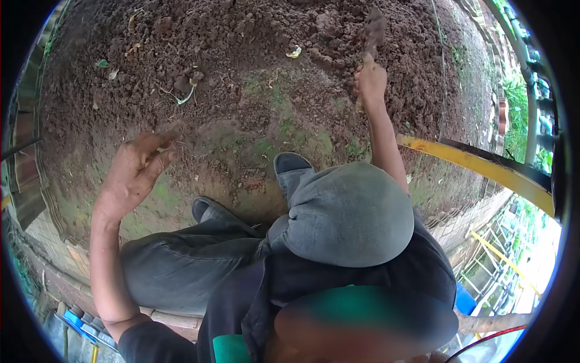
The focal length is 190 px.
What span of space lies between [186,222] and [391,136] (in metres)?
0.613

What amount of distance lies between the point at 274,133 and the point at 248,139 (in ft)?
0.234

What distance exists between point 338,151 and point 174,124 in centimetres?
48.2

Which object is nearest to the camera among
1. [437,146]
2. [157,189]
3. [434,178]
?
[437,146]

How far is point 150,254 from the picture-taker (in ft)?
0.696

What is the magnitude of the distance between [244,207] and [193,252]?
278 millimetres

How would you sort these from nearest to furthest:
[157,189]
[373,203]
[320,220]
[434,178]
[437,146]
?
1. [373,203]
2. [320,220]
3. [437,146]
4. [157,189]
5. [434,178]

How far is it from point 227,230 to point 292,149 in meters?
0.280

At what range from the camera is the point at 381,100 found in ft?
0.960

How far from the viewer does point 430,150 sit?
390 millimetres

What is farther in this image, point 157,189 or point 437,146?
point 157,189

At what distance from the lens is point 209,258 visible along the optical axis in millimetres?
289

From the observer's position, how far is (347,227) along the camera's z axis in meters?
0.144

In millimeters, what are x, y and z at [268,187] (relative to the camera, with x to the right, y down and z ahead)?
(-44, 27, 539)

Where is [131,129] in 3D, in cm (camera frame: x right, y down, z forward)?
(-44.3, -14.2, 39.1)

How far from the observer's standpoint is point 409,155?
1.909 feet

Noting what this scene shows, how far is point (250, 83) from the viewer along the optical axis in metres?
0.417

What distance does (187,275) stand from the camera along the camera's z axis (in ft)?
0.791

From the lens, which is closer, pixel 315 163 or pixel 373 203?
pixel 373 203

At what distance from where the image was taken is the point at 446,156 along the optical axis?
34.3 cm

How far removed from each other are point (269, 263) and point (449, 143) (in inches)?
32.07

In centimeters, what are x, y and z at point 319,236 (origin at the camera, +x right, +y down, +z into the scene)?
(3.6, 5.8, 17.5)
